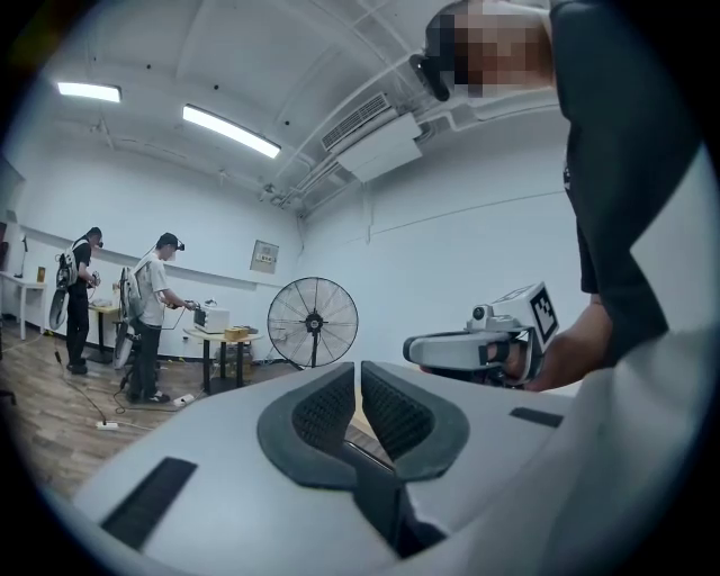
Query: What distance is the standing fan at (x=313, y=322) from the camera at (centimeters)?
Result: 138.7 centimeters.
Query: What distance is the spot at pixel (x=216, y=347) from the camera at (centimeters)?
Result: 228.1 centimeters.
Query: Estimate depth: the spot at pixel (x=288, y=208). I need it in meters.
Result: 3.347 meters.
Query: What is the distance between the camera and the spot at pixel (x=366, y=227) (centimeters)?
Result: 226.8 centimeters.
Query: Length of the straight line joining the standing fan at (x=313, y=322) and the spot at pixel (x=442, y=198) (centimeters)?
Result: 177.9 centimeters.
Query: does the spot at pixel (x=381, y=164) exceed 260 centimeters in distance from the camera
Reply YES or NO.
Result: NO.
